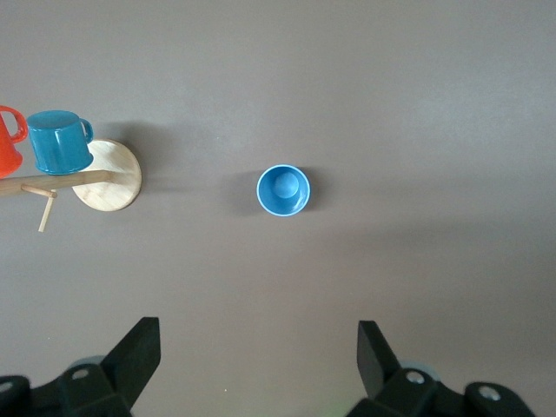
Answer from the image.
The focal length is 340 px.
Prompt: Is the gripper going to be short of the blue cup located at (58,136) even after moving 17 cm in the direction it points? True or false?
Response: true

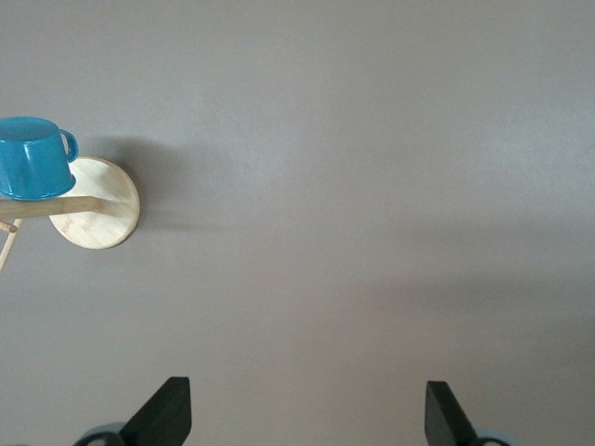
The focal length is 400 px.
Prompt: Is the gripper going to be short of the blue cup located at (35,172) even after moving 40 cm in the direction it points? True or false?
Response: false

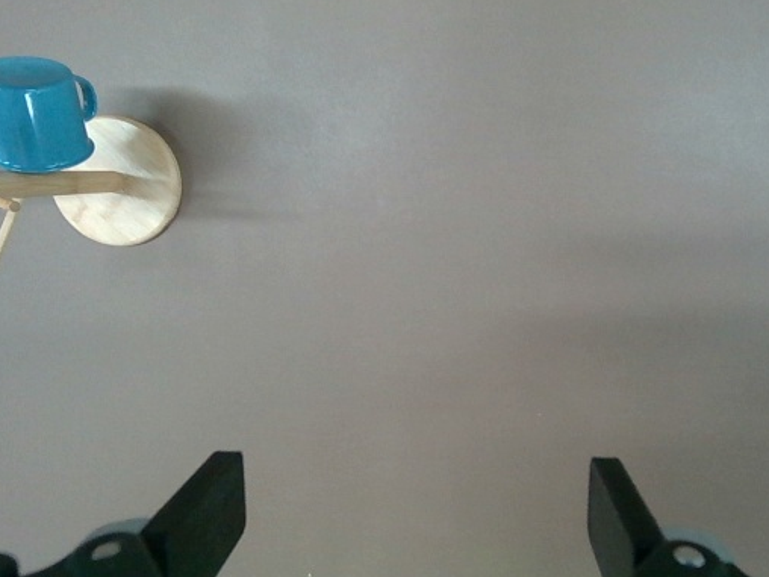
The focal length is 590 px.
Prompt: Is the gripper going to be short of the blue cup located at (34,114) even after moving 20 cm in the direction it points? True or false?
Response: true

